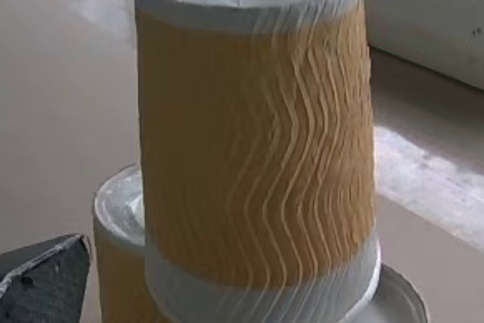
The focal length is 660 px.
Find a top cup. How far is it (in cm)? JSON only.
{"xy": [255, 104], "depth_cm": 13.7}
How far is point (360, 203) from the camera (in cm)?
16.0
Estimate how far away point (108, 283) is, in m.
0.219
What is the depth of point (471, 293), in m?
0.287
